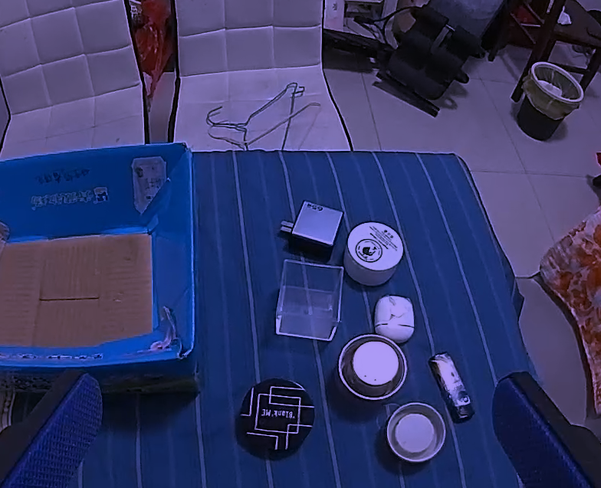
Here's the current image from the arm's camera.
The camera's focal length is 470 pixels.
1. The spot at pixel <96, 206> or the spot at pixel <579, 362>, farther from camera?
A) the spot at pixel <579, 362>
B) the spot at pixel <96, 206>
A)
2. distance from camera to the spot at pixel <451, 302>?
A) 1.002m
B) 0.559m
B)
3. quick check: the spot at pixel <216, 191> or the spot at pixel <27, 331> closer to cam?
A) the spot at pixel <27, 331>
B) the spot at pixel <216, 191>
A)
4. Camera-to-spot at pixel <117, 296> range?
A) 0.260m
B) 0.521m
B)
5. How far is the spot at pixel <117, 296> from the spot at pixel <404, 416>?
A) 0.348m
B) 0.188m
A)
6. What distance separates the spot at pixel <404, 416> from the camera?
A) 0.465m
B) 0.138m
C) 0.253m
A)
